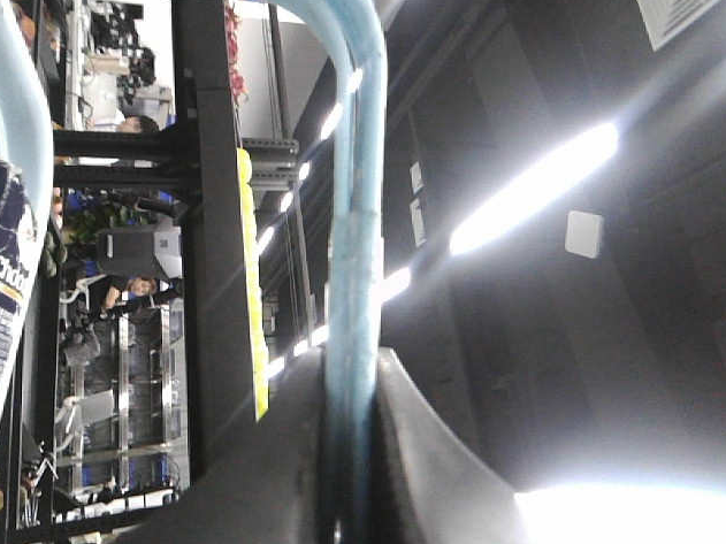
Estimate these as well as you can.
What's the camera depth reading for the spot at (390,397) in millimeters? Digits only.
96
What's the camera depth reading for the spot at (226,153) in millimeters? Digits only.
1605
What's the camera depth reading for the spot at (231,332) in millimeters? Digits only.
1484
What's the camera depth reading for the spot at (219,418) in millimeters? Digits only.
1418
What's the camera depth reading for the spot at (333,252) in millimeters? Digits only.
109
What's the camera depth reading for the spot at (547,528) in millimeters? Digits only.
65
